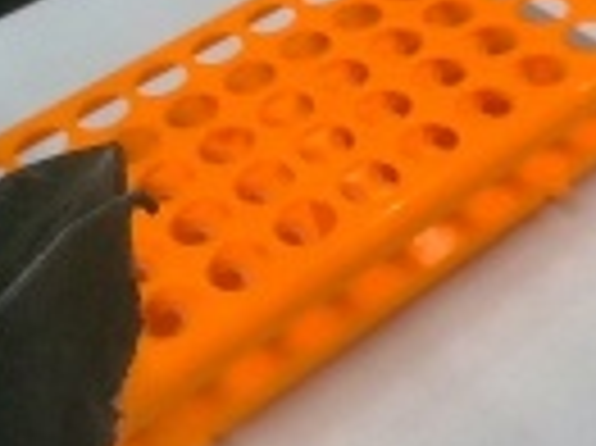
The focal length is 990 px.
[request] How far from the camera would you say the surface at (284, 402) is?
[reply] 0.300 m
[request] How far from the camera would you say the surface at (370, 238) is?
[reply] 0.274 m
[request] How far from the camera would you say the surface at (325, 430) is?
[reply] 0.290 m
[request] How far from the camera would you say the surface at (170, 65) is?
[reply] 0.344 m
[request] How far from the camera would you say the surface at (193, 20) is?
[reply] 0.442 m
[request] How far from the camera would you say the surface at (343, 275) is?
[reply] 0.275 m
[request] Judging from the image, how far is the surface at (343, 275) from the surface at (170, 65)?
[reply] 0.113 m
